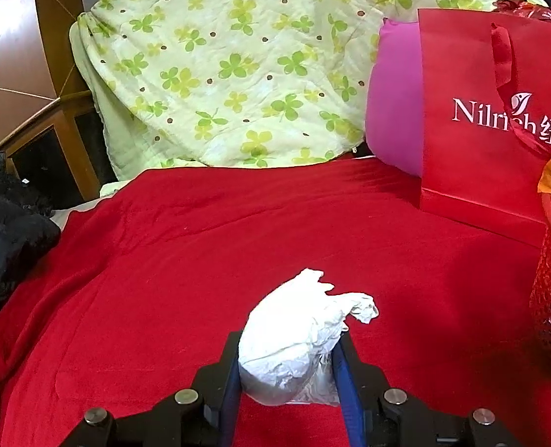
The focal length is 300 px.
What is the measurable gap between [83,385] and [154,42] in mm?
1036

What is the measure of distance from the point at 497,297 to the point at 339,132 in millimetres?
723

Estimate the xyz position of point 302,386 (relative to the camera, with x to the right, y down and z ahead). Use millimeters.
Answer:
(9, 57, 96)

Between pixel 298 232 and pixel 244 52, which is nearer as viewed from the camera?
pixel 298 232

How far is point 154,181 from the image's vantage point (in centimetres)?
70.9

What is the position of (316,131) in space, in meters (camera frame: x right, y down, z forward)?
(0.125, -0.287, 0.903)

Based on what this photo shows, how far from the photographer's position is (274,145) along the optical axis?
2.917ft

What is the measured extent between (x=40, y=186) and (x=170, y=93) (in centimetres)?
60.0

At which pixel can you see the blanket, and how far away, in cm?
(168, 269), 49.9 cm

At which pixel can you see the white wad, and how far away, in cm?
(296,348), 9.4 cm

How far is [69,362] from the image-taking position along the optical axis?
0.346 m

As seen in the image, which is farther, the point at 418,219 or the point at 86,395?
the point at 418,219

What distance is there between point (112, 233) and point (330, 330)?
661mm

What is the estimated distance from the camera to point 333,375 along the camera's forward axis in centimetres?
9.8

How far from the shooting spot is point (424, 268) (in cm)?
35.9

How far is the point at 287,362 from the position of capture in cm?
9.2

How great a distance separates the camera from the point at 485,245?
36.6cm

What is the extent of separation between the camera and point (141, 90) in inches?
34.67

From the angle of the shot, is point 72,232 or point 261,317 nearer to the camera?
point 261,317
